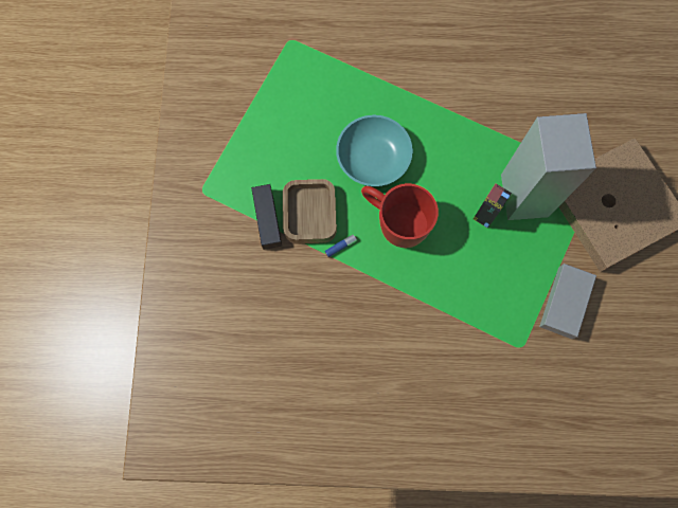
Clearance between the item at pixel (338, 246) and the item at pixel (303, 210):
0.9cm
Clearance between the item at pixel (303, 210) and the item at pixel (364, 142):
2.2cm
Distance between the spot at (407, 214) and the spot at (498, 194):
12.7cm
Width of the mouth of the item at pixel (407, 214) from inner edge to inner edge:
6.7cm
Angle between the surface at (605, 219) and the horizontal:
0 deg
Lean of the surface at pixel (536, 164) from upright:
0 deg
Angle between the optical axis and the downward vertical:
14 deg
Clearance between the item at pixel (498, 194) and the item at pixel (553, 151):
0.9cm
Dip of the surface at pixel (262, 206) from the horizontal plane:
0 deg
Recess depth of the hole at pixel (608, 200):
2.4cm
